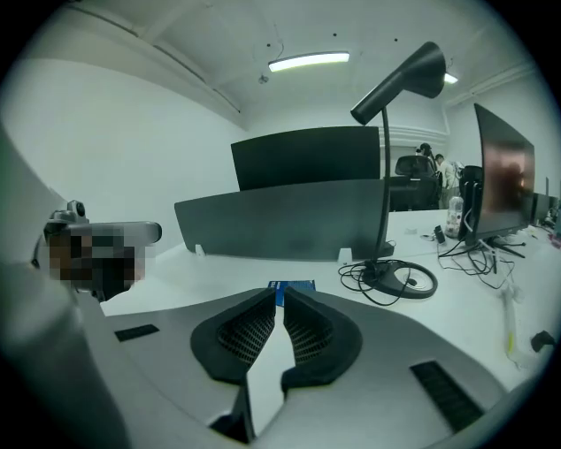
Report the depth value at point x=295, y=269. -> 411mm
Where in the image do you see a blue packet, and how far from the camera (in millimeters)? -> x=280, y=293, 306mm
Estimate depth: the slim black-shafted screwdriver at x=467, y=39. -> Not in frame
